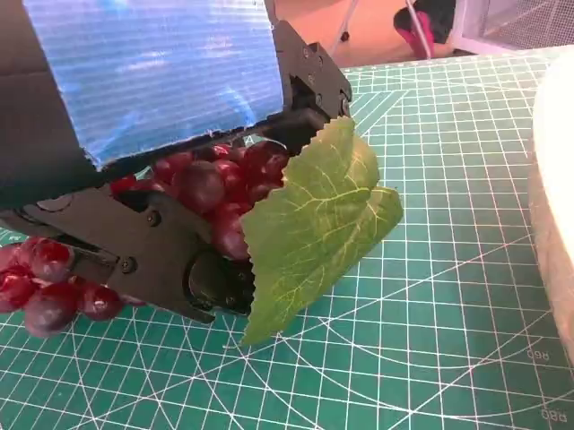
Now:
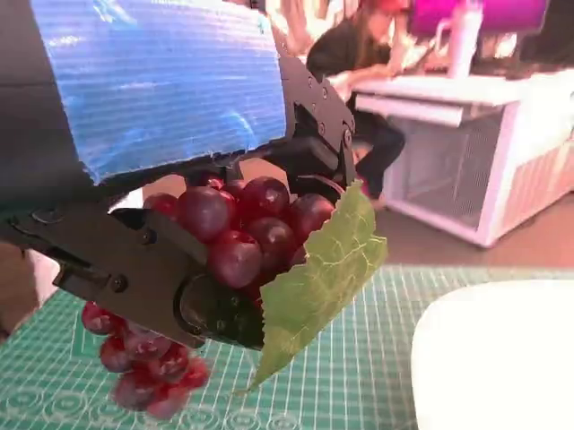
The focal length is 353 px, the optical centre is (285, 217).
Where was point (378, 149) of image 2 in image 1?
out of view
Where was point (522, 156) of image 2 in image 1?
out of view
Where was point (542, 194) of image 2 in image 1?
out of view
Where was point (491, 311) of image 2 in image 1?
out of view
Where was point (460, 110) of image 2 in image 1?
out of view
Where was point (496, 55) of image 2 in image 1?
out of view
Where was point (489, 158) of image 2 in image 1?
out of view
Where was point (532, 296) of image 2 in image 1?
out of view
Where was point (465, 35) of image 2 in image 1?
out of view
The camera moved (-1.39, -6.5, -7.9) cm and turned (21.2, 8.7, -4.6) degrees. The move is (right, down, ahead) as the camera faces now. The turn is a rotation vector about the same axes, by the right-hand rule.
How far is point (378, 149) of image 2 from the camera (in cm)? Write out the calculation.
In image 1: out of view, so can't triangulate
Depth: about 212.1 cm
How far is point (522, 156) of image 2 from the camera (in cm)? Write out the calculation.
In image 1: out of view, so can't triangulate
Depth: about 181.6 cm
